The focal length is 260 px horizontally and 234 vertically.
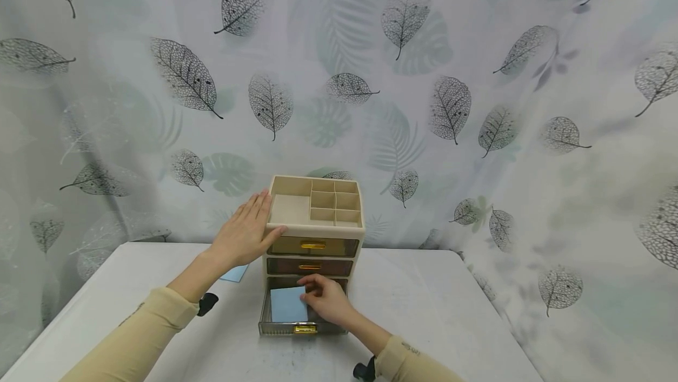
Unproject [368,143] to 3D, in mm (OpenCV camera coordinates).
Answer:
(74, -133, 651)

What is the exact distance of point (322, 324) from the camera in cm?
58.3

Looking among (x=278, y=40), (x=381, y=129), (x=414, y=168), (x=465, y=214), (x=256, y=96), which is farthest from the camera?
(x=465, y=214)

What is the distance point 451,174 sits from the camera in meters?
0.73

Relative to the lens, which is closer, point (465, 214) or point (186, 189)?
point (186, 189)

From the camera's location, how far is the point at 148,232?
702 mm

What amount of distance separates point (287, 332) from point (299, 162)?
1.425 feet

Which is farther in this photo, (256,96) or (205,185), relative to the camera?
(205,185)

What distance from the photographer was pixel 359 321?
0.46m

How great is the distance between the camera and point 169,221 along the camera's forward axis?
2.315ft

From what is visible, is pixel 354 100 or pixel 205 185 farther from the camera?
pixel 205 185

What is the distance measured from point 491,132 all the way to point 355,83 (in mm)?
384

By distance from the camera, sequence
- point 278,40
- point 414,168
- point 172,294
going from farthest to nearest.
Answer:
point 414,168 > point 278,40 > point 172,294

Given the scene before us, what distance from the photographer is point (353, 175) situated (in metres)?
0.69

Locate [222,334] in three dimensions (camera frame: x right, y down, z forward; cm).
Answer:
(-24.3, 33.1, 52.9)

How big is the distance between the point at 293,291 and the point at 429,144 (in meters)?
0.54

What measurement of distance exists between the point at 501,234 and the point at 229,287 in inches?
27.35

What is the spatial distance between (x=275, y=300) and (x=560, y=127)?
72.5cm

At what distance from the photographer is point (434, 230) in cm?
85.6

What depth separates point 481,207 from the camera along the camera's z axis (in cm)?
75.2

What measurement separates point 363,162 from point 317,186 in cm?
16.2

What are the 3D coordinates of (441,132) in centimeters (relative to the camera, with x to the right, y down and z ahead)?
(24.8, -15.6, 62.2)

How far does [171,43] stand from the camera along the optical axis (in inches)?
19.29
